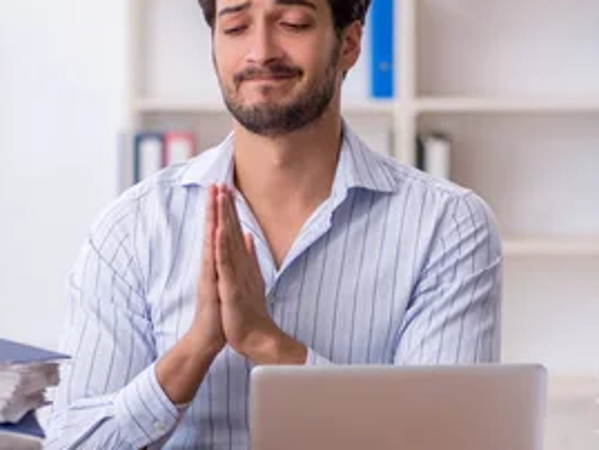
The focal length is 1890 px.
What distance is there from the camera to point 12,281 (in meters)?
5.61

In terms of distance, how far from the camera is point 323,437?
184cm

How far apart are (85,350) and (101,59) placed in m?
3.30

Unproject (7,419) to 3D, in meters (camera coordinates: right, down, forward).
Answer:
(-0.27, 0.18, 1.77)

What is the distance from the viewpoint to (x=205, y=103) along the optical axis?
5334mm

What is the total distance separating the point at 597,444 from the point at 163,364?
278cm

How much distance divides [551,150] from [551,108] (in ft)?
1.05

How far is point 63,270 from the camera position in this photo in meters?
5.60

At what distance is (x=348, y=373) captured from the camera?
1.83m

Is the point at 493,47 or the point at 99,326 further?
the point at 493,47

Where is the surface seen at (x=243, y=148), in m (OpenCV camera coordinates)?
(-0.07, -0.10, 2.46)

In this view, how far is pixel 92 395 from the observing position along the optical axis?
7.68 ft

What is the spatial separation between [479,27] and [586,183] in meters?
0.56

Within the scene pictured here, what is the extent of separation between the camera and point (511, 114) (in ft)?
18.3

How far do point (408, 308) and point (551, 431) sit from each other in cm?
255

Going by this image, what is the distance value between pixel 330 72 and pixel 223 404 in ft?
1.45

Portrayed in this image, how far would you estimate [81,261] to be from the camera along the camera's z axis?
246 cm

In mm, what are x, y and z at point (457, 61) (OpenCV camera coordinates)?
(468, -485, 5569)

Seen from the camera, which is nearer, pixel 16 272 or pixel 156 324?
pixel 156 324

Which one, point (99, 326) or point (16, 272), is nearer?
point (99, 326)

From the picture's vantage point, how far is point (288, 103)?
7.77 feet
